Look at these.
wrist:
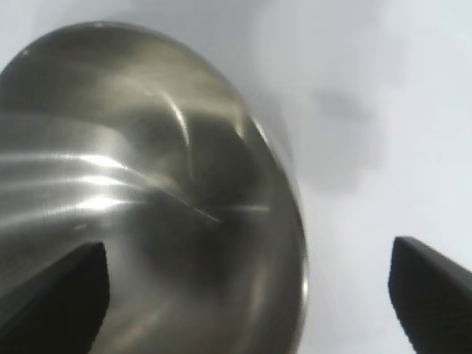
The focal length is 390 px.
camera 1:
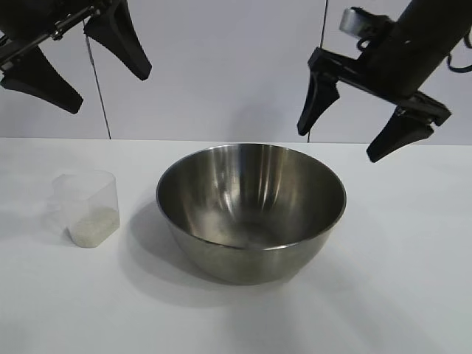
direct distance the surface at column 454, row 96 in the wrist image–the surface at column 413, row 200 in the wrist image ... 57 mm
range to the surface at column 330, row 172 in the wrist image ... 227 mm
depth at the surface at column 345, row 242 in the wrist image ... 230 mm
